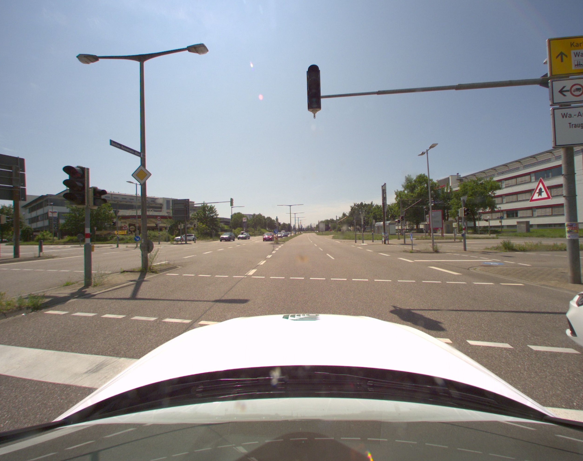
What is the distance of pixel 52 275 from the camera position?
8.84m

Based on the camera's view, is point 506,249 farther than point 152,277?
Yes

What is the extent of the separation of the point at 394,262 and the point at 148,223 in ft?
247

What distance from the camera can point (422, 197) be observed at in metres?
54.7

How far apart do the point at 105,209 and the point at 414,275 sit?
5790 centimetres

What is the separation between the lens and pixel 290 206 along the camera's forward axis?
62568 mm

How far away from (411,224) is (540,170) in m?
35.3

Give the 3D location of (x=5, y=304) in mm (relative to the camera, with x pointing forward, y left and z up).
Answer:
(4580, 5600, -1435)

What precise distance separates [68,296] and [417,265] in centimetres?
1169

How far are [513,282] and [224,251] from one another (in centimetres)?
1694

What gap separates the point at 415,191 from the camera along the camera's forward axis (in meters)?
55.3

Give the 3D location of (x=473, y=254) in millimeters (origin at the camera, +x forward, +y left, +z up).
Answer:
(12708, -10549, -1390)

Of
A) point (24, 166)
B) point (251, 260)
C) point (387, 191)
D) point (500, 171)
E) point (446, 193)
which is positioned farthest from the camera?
point (446, 193)

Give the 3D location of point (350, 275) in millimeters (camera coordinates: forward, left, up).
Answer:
(7578, -2012, -1509)

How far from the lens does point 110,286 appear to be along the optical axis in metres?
6.81

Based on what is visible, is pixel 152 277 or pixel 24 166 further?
pixel 24 166

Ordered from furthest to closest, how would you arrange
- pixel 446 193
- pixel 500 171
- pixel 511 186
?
pixel 446 193 > pixel 500 171 > pixel 511 186

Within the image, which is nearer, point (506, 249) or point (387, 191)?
point (506, 249)

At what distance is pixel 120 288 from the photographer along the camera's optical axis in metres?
6.59

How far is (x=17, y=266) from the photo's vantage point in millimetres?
11471

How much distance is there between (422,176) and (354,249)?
1929 inches

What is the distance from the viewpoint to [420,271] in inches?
325

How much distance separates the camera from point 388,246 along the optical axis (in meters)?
21.4
